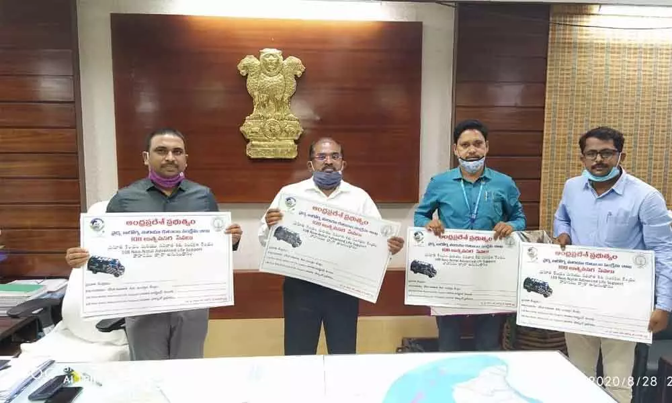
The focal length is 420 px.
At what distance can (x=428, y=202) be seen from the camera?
7.10 feet

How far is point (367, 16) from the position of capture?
3055mm

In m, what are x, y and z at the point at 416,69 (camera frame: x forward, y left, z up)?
(3.07, -0.58, 0.96)

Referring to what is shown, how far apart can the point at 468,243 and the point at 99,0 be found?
2921 mm

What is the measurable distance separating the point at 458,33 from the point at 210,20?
1751 mm

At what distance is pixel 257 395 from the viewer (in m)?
1.31

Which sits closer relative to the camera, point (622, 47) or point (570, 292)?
point (570, 292)

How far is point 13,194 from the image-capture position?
117 inches

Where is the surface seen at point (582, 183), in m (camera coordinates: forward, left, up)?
(2.04, -1.18, 0.09)

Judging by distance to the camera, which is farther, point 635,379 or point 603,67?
point 603,67

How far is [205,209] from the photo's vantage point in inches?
76.0

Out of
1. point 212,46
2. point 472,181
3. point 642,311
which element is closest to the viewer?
point 642,311

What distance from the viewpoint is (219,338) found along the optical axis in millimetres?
3137

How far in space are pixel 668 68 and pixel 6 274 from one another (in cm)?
499

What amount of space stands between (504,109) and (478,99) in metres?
0.21

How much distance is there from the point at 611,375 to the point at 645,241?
65 cm

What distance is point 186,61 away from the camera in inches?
117

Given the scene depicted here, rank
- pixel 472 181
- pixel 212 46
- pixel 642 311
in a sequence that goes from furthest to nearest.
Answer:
pixel 212 46 → pixel 472 181 → pixel 642 311

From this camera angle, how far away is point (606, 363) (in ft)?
6.59

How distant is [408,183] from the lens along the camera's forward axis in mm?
3174

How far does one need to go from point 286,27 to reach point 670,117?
2.88 meters

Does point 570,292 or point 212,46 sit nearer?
point 570,292

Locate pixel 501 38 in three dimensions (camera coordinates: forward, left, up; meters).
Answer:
(3.04, -1.19, 1.17)
